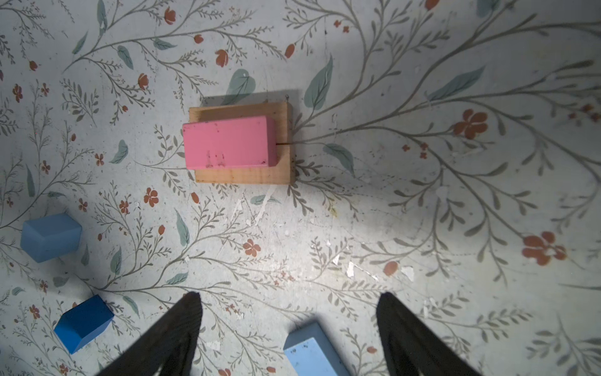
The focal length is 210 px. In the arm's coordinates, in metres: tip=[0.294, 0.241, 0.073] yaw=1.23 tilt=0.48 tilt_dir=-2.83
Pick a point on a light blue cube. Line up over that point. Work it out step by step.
Light blue cube: at (51, 234)
Going straight down, the gripper lands at: (313, 248)
Error right in the image ≈ -0.248 m
Error up in the image ≈ -0.005 m, after correcting for the viewing angle (in raw pixels, the point is above the landing spot)
Image right, in the arm's axes = (cos(yaw), sin(yaw)) = (cos(1.23), sin(1.23)) = (0.334, 0.942)
Image up, in the arm's axes = (-sin(yaw), cos(yaw)) = (-0.942, 0.334)
Move = error right × image right + error up × image up = -0.248 × (0.334, 0.942) + (-0.005) × (-0.942, 0.334) = (-0.078, -0.235) m
New position = tip + move = (0.294, 0.241) + (-0.078, -0.235) = (0.216, 0.006) m
Distance to move = √((-0.078)² + (-0.235)²) = 0.248 m
Lined up already (within 0.02 m)? 0.248 ≥ 0.02, so no
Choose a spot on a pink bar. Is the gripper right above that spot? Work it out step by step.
Pink bar: at (234, 143)
Going straight down, the gripper lands at: (313, 248)
Error right in the image ≈ -0.044 m
Error up in the image ≈ 0.070 m
Image right, in the arm's axes = (cos(yaw), sin(yaw)) = (cos(1.23), sin(1.23)) = (0.334, 0.942)
Image up, in the arm's axes = (-sin(yaw), cos(yaw)) = (-0.942, 0.334)
Move = error right × image right + error up × image up = -0.044 × (0.334, 0.942) + 0.070 × (-0.942, 0.334) = (-0.081, -0.018) m
New position = tip + move = (0.294, 0.241) + (-0.081, -0.018) = (0.213, 0.223) m
Distance to move = √((-0.081)² + (-0.018)²) = 0.083 m
Lined up (within 0.02 m)? 0.083 ≥ 0.02, so no
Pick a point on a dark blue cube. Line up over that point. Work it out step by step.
Dark blue cube: at (84, 321)
Going straight down, the gripper lands at: (313, 248)
Error right in the image ≈ -0.224 m
Error up in the image ≈ -0.089 m
Image right, in the arm's axes = (cos(yaw), sin(yaw)) = (cos(1.23), sin(1.23)) = (0.334, 0.942)
Image up, in the arm's axes = (-sin(yaw), cos(yaw)) = (-0.942, 0.334)
Move = error right × image right + error up × image up = -0.224 × (0.334, 0.942) + (-0.089) × (-0.942, 0.334) = (0.009, -0.241) m
New position = tip + move = (0.294, 0.241) + (0.009, -0.241) = (0.303, 0.000) m
Distance to move = √(0.009² + (-0.241)²) = 0.241 m
Lined up already (within 0.02 m)? 0.241 ≥ 0.02, so no
